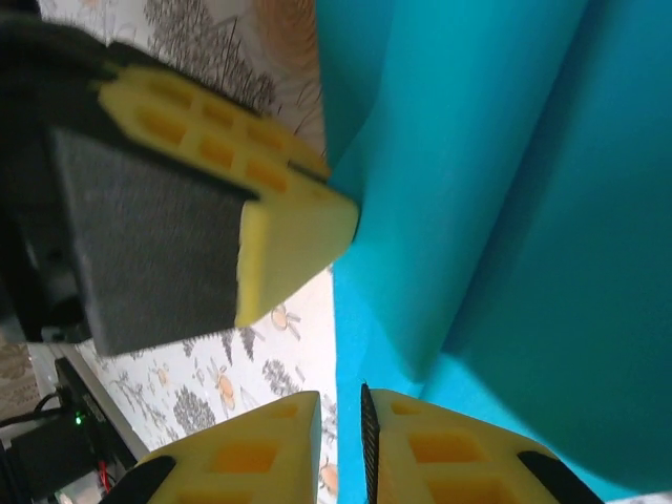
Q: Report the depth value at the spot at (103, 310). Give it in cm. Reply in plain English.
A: The distance between the lens and the spot at (103, 310) is 8.5 cm.
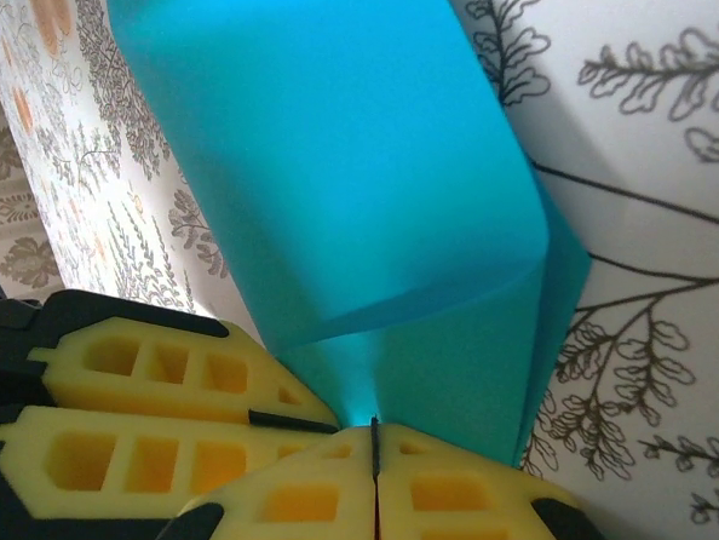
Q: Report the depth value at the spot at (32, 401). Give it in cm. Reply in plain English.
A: The distance between the lens and the spot at (32, 401) is 9.2 cm.
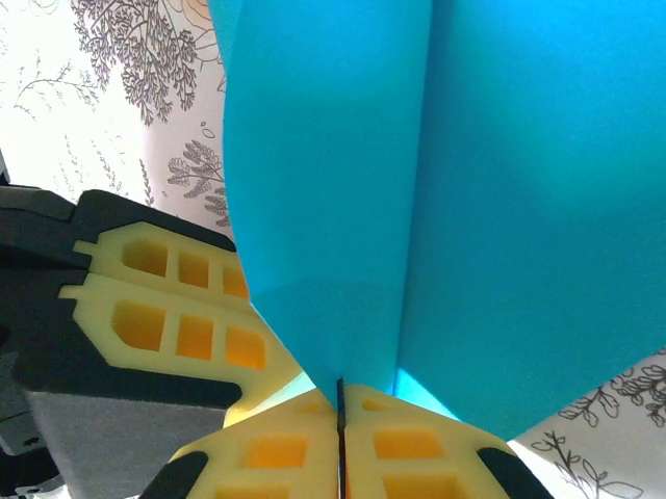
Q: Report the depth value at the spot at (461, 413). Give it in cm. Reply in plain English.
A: The distance between the lens and the spot at (461, 413) is 9.0 cm.
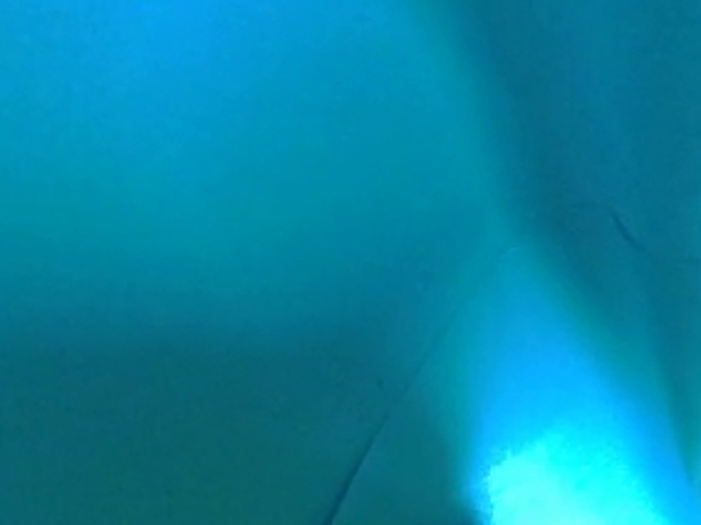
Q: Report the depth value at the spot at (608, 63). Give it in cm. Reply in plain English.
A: The distance between the lens and the spot at (608, 63) is 8.0 cm.
